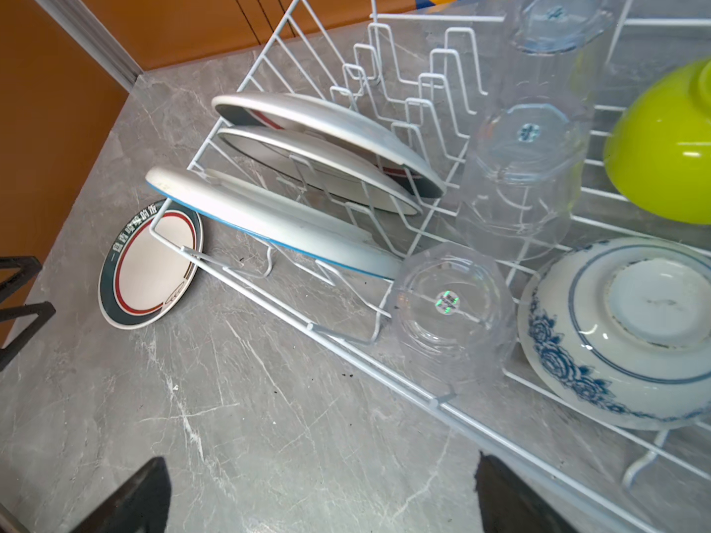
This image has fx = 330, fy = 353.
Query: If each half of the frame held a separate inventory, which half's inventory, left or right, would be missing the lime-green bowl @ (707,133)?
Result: left
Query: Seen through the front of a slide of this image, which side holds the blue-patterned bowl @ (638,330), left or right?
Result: right
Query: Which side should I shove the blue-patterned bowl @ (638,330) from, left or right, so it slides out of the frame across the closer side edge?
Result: left
